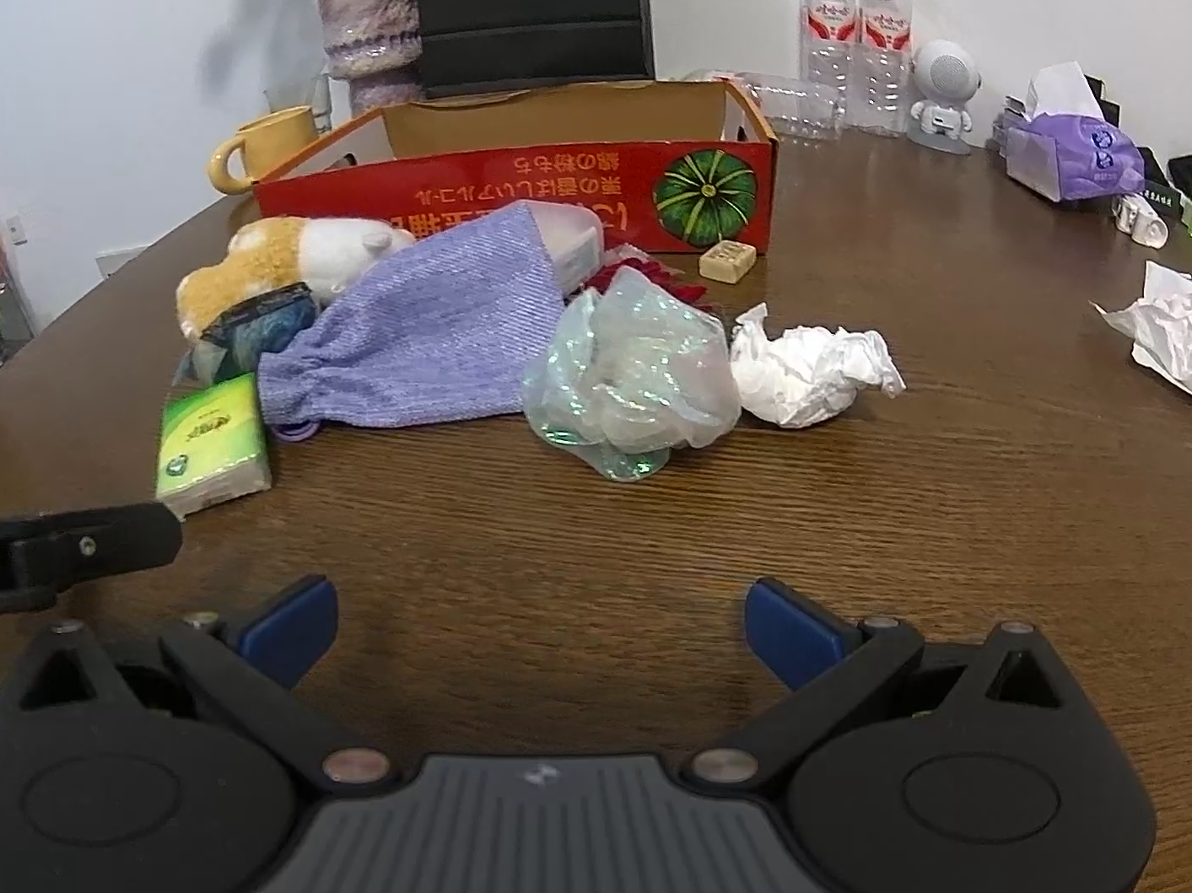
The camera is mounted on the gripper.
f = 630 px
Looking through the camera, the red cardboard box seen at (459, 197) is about 13.9 in away.
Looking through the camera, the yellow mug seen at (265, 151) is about 23.6 in away.
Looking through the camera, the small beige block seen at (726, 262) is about 12.6 in away.
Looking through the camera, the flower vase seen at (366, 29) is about 23.9 in away.
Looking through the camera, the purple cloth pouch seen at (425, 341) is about 10.7 in away.
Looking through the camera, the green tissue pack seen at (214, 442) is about 9.1 in away.
